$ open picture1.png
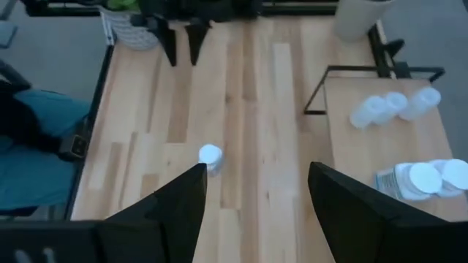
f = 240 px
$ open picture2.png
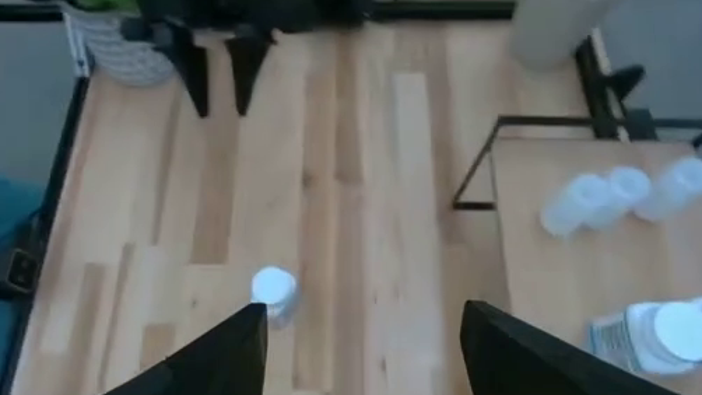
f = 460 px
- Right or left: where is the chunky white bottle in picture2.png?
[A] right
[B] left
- [A] right
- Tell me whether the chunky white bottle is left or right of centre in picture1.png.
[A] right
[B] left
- [A] right
